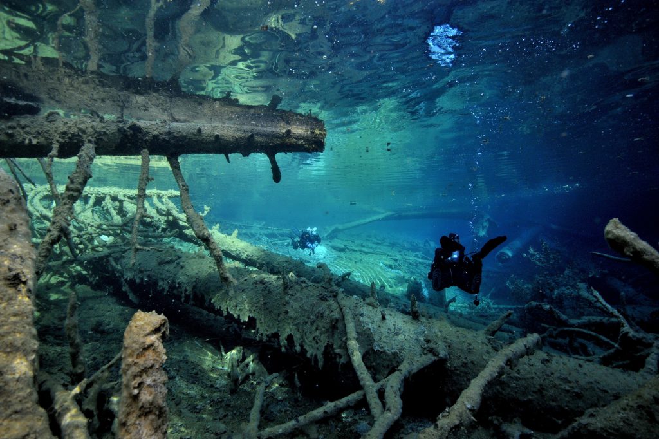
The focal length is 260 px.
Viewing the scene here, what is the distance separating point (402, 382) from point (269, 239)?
19345 millimetres

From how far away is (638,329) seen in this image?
3270 millimetres

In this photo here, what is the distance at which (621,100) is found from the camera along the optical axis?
1484 cm

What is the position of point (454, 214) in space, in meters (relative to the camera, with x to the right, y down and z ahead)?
(17.47, -0.77, 36.56)

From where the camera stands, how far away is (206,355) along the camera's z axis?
13.1ft

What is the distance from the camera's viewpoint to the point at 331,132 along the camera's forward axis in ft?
68.1

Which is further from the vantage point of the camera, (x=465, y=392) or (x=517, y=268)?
(x=517, y=268)

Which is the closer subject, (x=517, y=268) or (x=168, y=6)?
(x=168, y=6)

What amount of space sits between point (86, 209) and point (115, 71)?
5168 mm

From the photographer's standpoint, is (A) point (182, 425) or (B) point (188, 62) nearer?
(A) point (182, 425)

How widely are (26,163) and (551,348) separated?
1439 inches

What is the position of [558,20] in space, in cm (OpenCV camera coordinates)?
(836, -726, 950)

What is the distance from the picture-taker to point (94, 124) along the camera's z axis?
3852 millimetres

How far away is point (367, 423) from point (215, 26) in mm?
10963

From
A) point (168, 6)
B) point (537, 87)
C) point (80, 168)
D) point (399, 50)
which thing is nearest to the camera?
point (80, 168)

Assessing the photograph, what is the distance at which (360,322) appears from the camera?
322 centimetres

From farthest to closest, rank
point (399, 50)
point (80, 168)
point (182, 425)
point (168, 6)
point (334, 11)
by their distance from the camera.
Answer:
point (399, 50) → point (334, 11) → point (168, 6) → point (80, 168) → point (182, 425)

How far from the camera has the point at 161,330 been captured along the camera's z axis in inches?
58.1

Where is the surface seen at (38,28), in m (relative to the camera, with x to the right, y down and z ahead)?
(-8.22, -5.40, 7.38)

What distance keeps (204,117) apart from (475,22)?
10.4 metres

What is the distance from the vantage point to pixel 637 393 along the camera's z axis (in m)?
1.52

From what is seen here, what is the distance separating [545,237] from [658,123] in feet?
44.0

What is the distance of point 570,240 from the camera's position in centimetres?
2575
